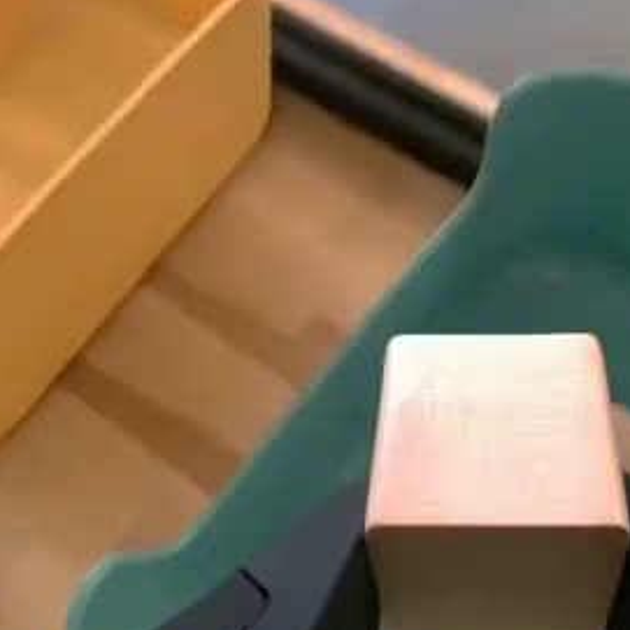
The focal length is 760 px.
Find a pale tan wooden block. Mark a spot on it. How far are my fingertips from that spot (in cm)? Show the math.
Where the fingertips would meet: at (489, 505), depth ~ 10.9 cm
Pale tan wooden block: at (496, 482), depth ~ 8.8 cm
Forward = object depth - fingertip depth = 8.8 - 10.9 = -2.1 cm
Right of the fingertips ~ -0.1 cm
Down from the fingertips ~ -0.6 cm
Distance = sqrt(forward**2 + right**2 + down**2) = sqrt((-2.1)**2 + (-0.1)**2 + (-0.6)**2) = 2.2 cm
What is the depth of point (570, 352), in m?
0.103
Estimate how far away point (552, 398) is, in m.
0.097
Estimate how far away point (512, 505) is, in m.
0.085
